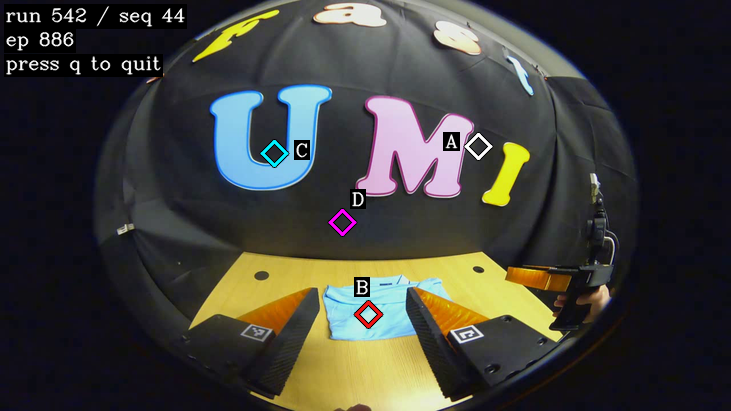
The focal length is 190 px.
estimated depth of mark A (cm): 46.7
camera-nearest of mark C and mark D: mark C
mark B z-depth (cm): 42.8
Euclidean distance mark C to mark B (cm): 54.9
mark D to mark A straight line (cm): 51.9
